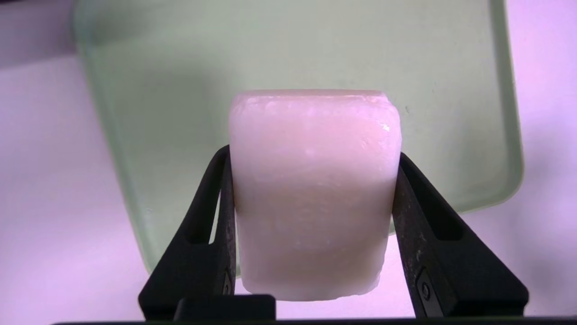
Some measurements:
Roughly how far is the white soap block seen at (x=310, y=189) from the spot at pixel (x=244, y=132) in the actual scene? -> ~3 cm
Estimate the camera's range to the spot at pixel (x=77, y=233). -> ~26 cm
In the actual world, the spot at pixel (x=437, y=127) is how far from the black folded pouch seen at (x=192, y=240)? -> not found
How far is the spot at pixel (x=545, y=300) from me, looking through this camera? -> ~33 cm
